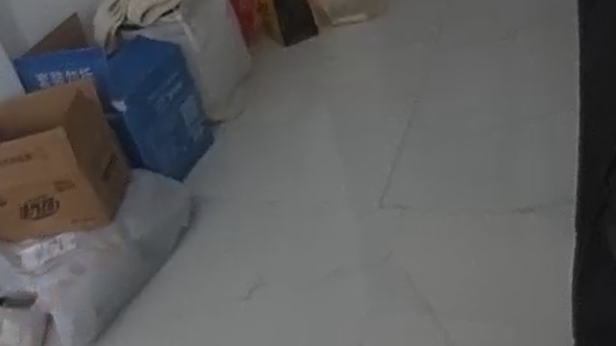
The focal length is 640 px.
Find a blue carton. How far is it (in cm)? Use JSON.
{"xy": [146, 83], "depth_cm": 131.1}
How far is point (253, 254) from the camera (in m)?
1.198
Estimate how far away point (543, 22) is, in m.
1.573
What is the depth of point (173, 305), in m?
1.150
